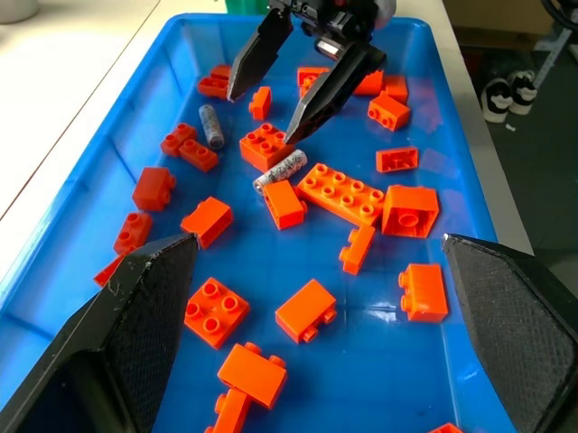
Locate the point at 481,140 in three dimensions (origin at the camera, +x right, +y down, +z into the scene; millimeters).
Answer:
(163, -67, 298)

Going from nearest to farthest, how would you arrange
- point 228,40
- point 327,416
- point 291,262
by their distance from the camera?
point 327,416 < point 291,262 < point 228,40

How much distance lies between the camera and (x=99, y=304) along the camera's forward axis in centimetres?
6.3

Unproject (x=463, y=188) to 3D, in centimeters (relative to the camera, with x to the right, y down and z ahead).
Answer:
(9.5, -1.7, 19.3)

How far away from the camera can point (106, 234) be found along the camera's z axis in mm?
219

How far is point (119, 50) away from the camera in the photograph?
40.0 centimetres

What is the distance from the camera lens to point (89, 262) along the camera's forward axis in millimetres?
205

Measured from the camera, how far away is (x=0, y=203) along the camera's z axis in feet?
0.856

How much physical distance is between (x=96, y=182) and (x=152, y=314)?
17.1 cm

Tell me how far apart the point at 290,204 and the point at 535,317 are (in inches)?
7.10

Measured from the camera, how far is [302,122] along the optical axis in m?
0.228

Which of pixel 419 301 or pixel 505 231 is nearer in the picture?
pixel 419 301

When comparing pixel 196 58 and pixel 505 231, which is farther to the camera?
pixel 196 58

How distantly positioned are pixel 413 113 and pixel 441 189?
0.322ft

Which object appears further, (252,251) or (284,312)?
(252,251)

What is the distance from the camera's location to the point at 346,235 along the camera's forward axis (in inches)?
9.34

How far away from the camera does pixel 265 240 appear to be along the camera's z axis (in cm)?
23.6

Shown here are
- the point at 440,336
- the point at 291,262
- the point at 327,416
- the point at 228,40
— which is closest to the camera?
the point at 327,416

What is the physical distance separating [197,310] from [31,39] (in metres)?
0.435

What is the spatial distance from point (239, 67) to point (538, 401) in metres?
0.260

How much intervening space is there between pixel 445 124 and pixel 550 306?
0.191 meters

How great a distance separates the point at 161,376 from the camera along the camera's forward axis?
7.1 cm

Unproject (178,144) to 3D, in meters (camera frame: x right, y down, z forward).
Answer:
(-0.087, -0.059, 0.280)
